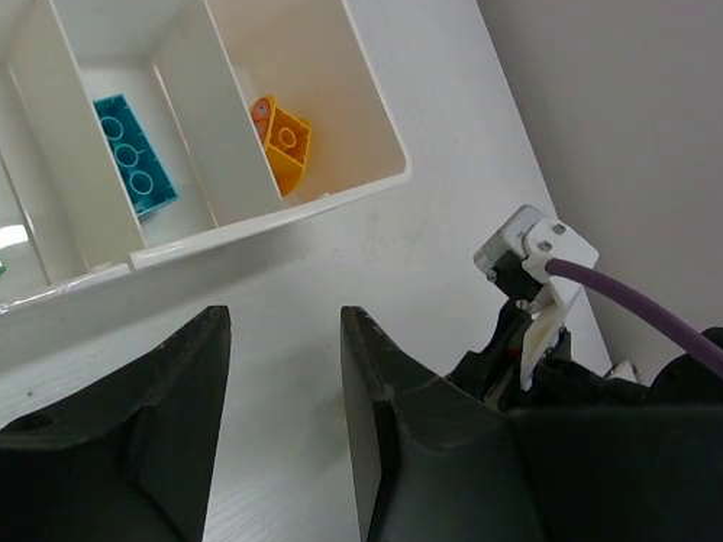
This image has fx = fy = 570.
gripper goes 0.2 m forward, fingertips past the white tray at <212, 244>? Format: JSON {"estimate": true}
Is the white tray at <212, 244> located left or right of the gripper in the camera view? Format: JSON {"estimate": "left"}
